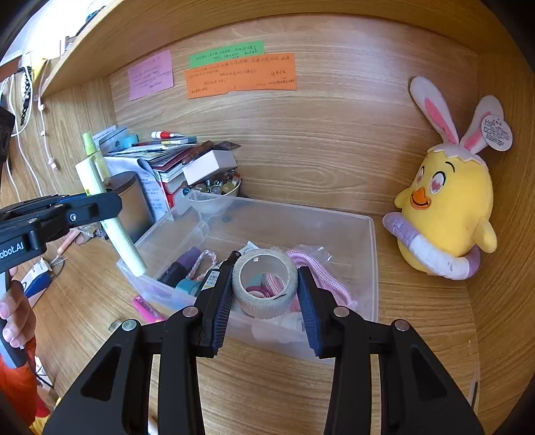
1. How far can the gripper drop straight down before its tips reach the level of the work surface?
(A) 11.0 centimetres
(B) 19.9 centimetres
(A)
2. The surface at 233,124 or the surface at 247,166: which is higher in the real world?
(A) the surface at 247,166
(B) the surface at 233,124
(B)
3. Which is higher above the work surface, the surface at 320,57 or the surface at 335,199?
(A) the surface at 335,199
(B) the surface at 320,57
(B)
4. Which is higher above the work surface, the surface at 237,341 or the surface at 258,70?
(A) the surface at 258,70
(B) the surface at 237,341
(A)
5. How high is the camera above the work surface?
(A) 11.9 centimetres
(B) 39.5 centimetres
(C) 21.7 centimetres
(C)
